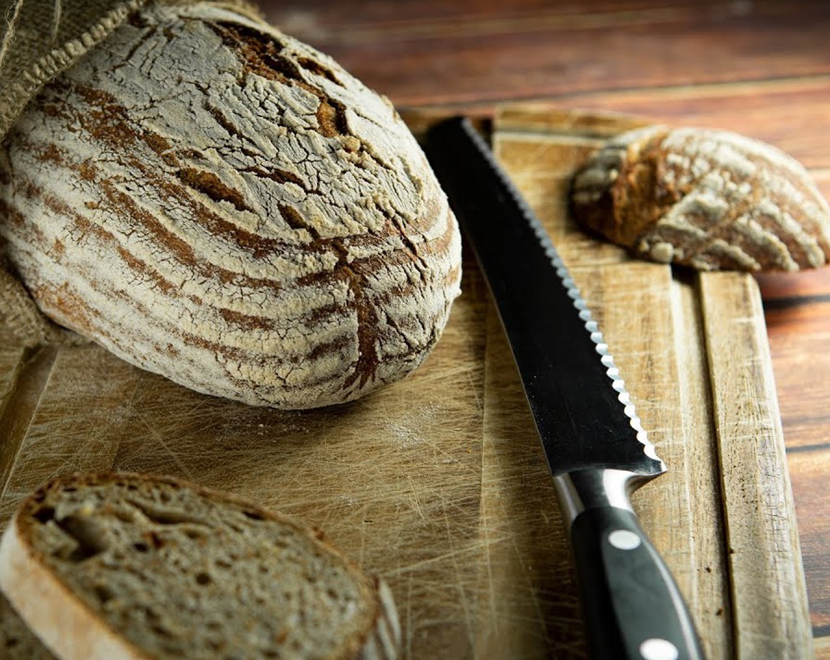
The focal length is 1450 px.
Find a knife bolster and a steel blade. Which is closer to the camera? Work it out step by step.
Knife bolster: pixel (595, 489), depth ≈ 43.0 cm
Steel blade: pixel (541, 314), depth ≈ 50.1 cm
Compare the depths: 43.0 < 50.1
Closer to the camera: knife bolster
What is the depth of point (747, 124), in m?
0.663
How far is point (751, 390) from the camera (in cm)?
48.6
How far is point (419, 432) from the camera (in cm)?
47.6
